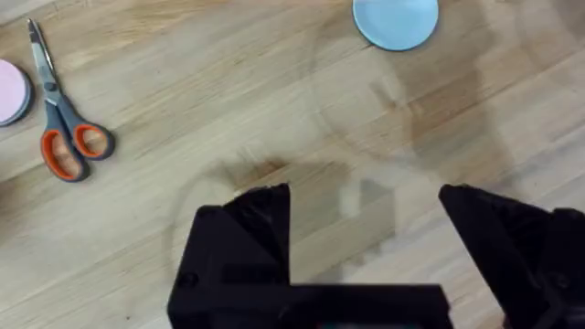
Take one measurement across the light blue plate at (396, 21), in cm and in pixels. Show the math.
Real size ~ 10.7 cm
Opposite edges: (356, 25), (435, 25)
Size in pixels = 435 - 356 = 79 px
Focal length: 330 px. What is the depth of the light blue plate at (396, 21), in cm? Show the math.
Depth = focal length * real size / size in pixels = 330 * 10.7 / 79 = 44.7 cm
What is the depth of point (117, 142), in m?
0.413
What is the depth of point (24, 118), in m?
0.408
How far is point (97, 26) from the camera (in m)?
0.424
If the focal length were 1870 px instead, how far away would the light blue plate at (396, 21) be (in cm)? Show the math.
Depth = focal length * real size / size in pixels = 1870 * 10.7 / 79 = 253.3 cm
